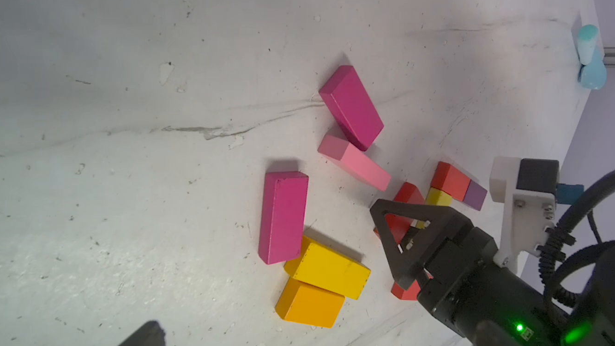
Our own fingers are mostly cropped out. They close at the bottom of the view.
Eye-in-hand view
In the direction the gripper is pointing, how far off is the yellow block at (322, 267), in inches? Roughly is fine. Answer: 5in
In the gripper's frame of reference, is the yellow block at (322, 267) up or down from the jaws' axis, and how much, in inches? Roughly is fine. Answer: 4in down
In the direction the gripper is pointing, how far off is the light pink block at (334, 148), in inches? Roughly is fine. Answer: 6in
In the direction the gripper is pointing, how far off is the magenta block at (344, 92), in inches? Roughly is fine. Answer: 6in
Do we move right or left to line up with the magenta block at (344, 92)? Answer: Right
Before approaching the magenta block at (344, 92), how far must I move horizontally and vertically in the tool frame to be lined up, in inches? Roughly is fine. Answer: 1in to the right, then 1in up
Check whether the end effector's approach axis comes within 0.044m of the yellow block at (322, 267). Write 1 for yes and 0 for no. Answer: 0
